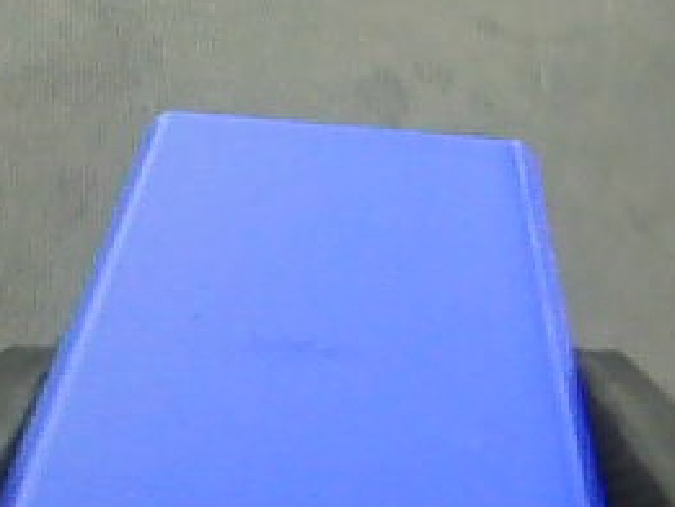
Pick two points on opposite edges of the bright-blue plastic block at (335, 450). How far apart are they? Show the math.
Real size: about 4.5 cm
Edges: (19, 450), (590, 450)
Size in the image = 590 - 19 = 571 px
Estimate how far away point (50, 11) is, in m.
0.480
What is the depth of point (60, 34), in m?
0.471
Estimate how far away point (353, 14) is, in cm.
49.0
